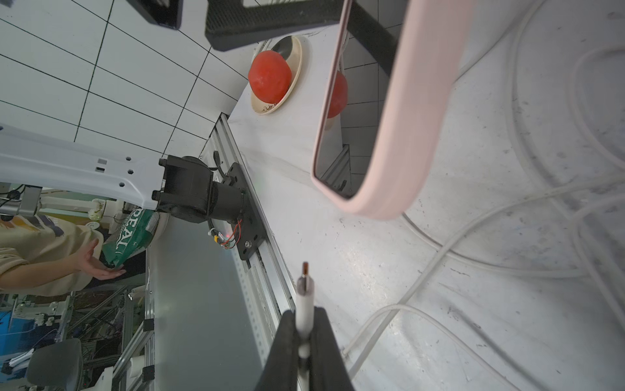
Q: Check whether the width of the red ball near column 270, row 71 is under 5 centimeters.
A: no
